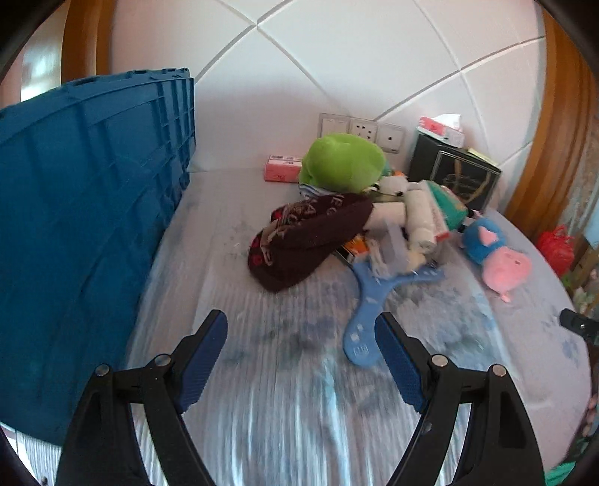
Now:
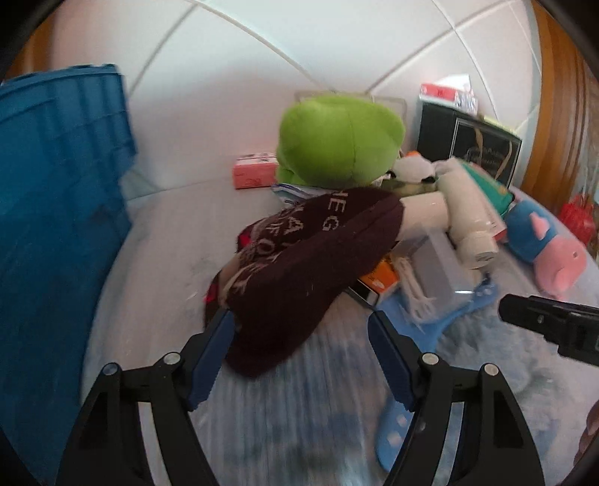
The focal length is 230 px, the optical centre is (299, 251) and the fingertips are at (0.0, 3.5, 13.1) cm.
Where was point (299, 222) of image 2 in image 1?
[313, 208]
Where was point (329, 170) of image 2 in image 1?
[334, 180]
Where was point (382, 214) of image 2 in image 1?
[359, 209]
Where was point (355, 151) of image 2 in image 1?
[351, 172]
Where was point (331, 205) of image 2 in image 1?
[332, 201]
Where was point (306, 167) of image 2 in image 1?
[321, 177]
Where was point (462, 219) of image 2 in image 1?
[413, 220]
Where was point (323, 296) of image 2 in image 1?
[320, 253]
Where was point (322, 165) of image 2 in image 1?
[331, 177]
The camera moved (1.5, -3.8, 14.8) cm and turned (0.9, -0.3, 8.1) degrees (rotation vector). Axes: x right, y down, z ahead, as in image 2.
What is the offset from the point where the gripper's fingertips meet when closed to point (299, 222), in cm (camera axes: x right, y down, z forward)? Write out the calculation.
Same point in image 1: (313, 208)
Lens distortion: too large to triangulate
Depth ≈ 19.6 cm
Right of the camera = (x − centre x) × depth / focal length = (299 − 299) × 19.6 / 230 = 0.0 cm
Down from the camera = (y − centre y) × depth / focal length = (222 − 251) × 19.6 / 230 = -2.5 cm
Offset = (right, down, depth) − fingertips = (0.0, -2.5, 19.6) − (0.0, 3.5, 13.1) = (0.0, -6.0, 6.5) cm
Would closing now pinch that exact spot? no
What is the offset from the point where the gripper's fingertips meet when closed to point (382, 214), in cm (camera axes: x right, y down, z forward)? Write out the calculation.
Same point in image 1: (359, 209)
Lens distortion: small
Without the rotation = (359, 209) rotated by (-0.9, 0.3, -8.1) degrees = (354, 205)
Shift in x = 354 − 382 = -28 px
Pixels from centre = 354 − 299 = 55 px
Depth = (focal length × move right − pixels from centre × move ahead) / shift = (230 × 1.5 − 55 × 14.8) / (-28) = (345 − 814) / (-28) = -469 / (-28) = 16.8 cm
Right of the camera ≈ 6.4 cm
Down from the camera ≈ -2.9 cm
Offset = (right, down, depth) − fingertips = (6.4, -2.9, 16.8) − (0.0, 3.5, 13.1) = (6.4, -6.4, 3.7) cm
Would closing now pinch that exact spot? no
